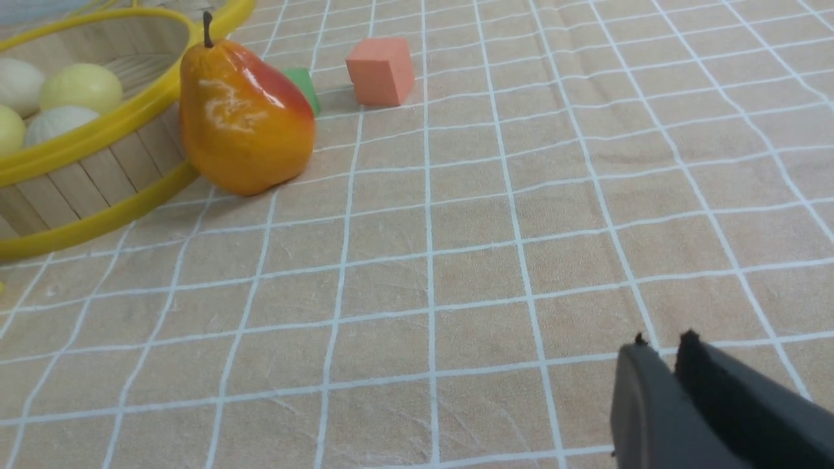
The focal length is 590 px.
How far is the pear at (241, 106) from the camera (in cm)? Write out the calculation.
True size: about 7.8 cm
Edges: (193, 165), (274, 67)
Size in pixels = sqrt((274 - 193)^2 + (165 - 67)^2) = 127 px
Distance from the camera = focal length * true size / size in pixels = 590 * 7.8 / 127 = 36.2 cm
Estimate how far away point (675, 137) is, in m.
0.358
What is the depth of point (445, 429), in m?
0.244
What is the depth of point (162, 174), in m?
0.393
